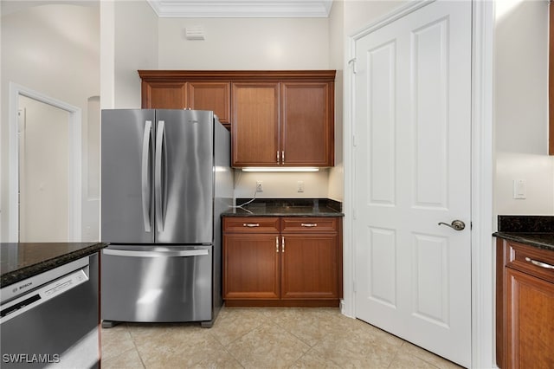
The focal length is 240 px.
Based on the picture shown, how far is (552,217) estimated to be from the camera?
1.48m

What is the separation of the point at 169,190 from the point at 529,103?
8.44 feet

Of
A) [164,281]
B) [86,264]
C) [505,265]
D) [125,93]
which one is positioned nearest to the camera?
[86,264]

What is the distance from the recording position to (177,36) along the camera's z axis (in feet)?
9.91

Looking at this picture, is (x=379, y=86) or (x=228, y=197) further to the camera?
(x=228, y=197)

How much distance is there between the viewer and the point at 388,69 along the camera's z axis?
6.32 feet

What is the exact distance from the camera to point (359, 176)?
210cm

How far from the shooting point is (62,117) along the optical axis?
3.17 m

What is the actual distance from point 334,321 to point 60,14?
4.65m

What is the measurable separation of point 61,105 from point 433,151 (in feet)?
13.3

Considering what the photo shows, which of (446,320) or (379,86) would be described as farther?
(379,86)

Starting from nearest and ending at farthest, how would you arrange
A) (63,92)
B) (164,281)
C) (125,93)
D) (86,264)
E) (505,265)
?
1. (86,264)
2. (505,265)
3. (164,281)
4. (125,93)
5. (63,92)

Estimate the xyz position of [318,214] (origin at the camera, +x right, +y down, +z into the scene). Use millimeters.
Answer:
(403, 286, 2283)

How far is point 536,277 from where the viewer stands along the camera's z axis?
50.6 inches

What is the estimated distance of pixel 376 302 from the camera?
2.03 m

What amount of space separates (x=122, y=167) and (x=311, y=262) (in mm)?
1871

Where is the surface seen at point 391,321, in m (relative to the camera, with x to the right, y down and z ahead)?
(0.93, 1.12, 1.94)

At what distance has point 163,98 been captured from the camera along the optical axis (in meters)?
2.65

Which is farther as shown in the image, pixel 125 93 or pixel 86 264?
pixel 125 93

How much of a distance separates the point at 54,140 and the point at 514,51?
4.75 metres

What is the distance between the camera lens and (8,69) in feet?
7.76

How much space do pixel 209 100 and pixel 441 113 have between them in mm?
2182

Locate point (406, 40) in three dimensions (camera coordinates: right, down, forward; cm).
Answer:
(99, -111, 183)
